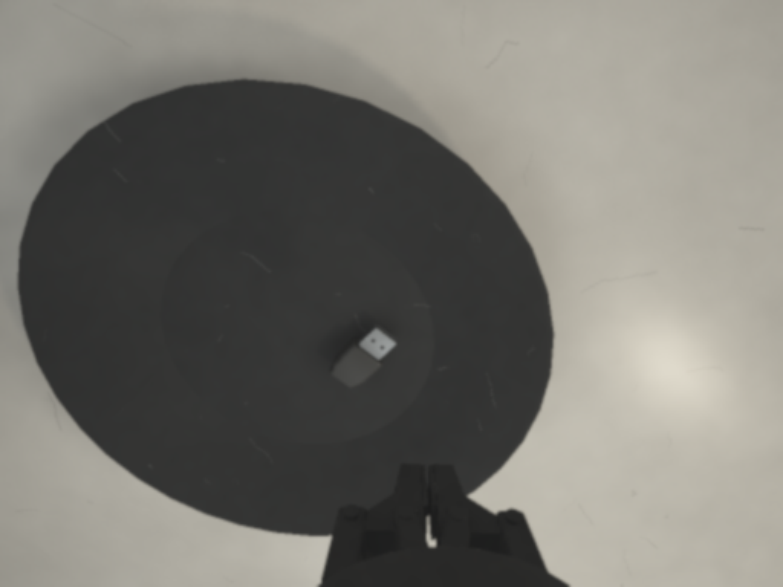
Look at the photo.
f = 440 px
Q1. Which way is the plate near (257, 291) from the fingertips, left or right, and how far?
A1. 7.1 cm to the left.

Q2. Moving forward 3 cm along where it's aimed, does the hand stay short of the plate near (257, 291)? Yes or no?
A2. Yes.

Q3. How much should the end effector move right or left, up or down, and forward or back to get to the spot at pixel (181, 532)?
A3. 14.6 cm to the left, 12.5 cm down and 9.7 cm forward.

Q4. what's the forward distance to the plug near (361, 356) from the fingertips along the approach axis
A4. Roughly 5.6 cm.

Q5. Next target the spot at pixel (406, 311): what gripper-frame move gets the fingertips there?
A5. 0.6 cm to the left, 3.7 cm up and 6.2 cm forward.

Q6. In which lateral direction, left or right, does the plug near (361, 356) sit relative to the gripper?
A6. Left.

Q7. How far from the camera would you say the spot at pixel (26, 450) is?
A7. Roughly 25.1 cm.

